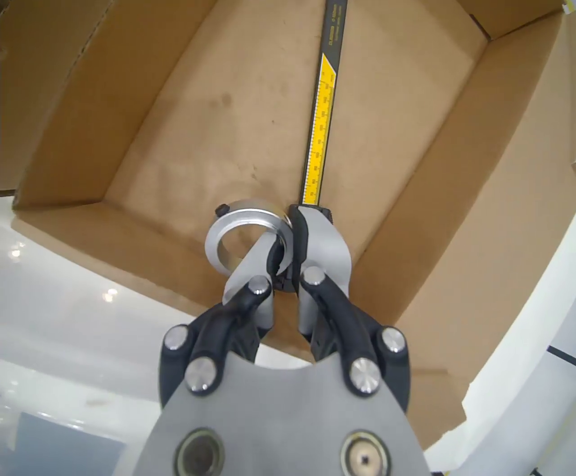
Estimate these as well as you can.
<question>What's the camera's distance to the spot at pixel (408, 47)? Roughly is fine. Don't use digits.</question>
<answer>seventeen centimetres</answer>
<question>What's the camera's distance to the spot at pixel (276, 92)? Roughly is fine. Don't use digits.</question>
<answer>sixteen centimetres</answer>
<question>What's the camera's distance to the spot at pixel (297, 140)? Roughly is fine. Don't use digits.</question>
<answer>seventeen centimetres</answer>
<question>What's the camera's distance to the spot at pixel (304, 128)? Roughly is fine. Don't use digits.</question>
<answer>seventeen centimetres</answer>
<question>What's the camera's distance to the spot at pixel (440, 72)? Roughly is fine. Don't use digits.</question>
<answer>eighteen centimetres</answer>
